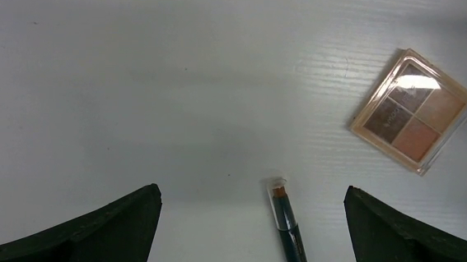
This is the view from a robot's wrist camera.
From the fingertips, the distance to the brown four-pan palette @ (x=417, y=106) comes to 0.150 m.
